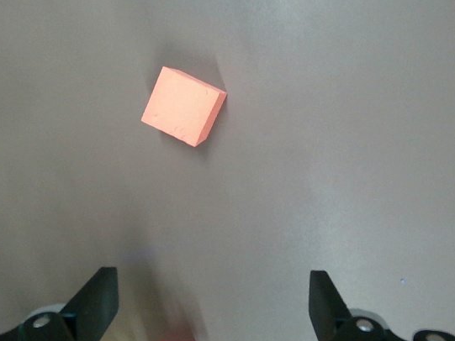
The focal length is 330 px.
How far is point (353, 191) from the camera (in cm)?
38.3
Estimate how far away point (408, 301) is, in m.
0.408
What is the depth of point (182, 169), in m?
0.401
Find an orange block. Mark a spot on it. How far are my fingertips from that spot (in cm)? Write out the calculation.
Where the fingertips would meet: pixel (214, 287), depth ≈ 16.4 cm
Orange block: pixel (184, 105), depth ≈ 32.2 cm
Forward = object depth − fingertip depth = 32.2 − 16.4 = 15.8 cm
Right of the fingertips ≈ -3.9 cm
Down from the fingertips ≈ -12.0 cm
Total distance = √(forward² + right² + down²) = √(15.8² + (-3.9)² + (-12.0)²) = 20.2 cm
